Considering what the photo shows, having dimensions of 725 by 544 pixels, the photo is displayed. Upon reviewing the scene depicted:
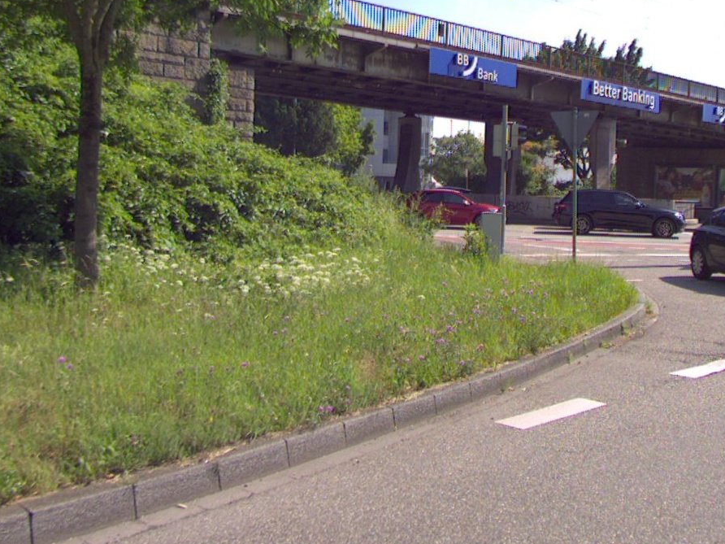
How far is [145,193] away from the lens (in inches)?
423

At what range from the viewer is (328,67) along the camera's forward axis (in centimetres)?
2702

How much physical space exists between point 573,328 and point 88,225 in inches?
197

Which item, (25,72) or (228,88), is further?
(228,88)

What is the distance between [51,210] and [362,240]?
5.07 meters

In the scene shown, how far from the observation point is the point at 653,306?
37.4 ft

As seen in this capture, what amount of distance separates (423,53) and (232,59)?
6.95 meters

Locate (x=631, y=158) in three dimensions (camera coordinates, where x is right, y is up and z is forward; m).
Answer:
(18.03, 7.40, 54.08)

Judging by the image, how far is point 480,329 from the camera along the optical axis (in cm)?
757

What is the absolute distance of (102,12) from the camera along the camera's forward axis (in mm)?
7913

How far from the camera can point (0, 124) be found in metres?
11.5

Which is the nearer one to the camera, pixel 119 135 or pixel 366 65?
pixel 119 135

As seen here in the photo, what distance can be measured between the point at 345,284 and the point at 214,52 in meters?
16.7

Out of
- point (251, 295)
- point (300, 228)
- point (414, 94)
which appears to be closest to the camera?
point (251, 295)

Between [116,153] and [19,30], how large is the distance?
109 inches

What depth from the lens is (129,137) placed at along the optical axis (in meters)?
12.4

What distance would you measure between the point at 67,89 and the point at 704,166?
48543 millimetres

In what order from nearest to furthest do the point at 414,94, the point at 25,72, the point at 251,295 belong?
1. the point at 251,295
2. the point at 25,72
3. the point at 414,94

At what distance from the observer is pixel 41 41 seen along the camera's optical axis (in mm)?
9674

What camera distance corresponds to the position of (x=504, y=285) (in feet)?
33.1

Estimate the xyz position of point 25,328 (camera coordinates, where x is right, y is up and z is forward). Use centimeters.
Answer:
(-289, -46, 694)

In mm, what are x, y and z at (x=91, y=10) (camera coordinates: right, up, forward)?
(-2623, 2429, 7607)

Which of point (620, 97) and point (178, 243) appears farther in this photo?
point (620, 97)
